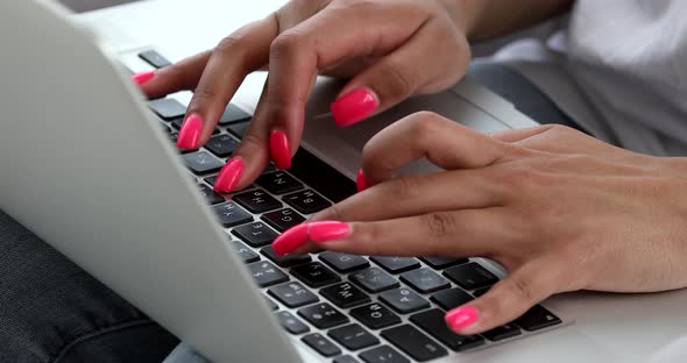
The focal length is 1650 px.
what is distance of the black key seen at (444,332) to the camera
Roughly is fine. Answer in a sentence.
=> The black key seen at (444,332) lies at roughly 23 in from the camera.
